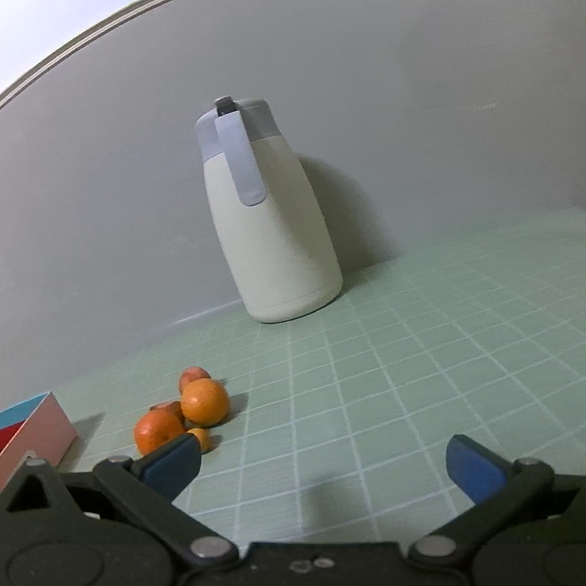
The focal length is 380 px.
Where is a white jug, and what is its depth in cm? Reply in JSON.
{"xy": [270, 225], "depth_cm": 39.2}
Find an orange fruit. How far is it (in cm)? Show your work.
Pixel: (204, 400)
Opposite edges: (198, 379), (212, 425)
Size in pixels = √((212 - 198)² + (425 - 379)²) = 48 px
Actual size ≈ 3.7 cm
Depth = focal length · actual size / size in pixels = 380 · 3.7 / 48 = 29.3 cm
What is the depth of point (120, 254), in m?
0.520
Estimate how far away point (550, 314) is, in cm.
27.2
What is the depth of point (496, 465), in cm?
9.5
